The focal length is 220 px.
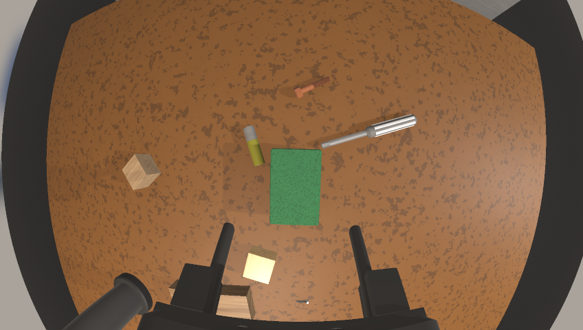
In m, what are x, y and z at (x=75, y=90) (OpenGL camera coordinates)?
(-0.462, 0.159, -0.292)

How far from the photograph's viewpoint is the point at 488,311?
280 millimetres

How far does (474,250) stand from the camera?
0.906ft

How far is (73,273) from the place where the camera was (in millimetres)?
319

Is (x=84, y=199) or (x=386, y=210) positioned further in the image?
(x=84, y=199)

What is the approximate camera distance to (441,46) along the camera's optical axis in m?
0.26

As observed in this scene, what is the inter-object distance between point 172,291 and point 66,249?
0.38 metres

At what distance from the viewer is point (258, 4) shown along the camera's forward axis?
27.1 centimetres

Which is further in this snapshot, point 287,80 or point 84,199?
point 84,199

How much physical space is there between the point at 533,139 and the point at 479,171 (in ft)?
0.67

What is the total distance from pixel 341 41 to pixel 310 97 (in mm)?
96

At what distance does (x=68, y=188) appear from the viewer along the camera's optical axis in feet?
1.00

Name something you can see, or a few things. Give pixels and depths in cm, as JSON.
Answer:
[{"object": "bolt", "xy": [310, 86], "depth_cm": 26.6}, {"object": "block", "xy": [260, 264], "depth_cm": 26.4}, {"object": "battery", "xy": [254, 146], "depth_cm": 26.8}, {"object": "sponge", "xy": [295, 186], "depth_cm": 24.5}, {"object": "cube", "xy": [141, 171], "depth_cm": 25.4}, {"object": "screwdriver", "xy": [377, 130], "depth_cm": 26.0}]

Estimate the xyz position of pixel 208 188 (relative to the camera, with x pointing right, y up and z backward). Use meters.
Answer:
(-0.113, -0.032, -0.288)

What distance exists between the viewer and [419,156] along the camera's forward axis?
274 millimetres

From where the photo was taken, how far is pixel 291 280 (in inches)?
11.43

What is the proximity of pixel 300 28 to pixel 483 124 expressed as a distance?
0.33 metres
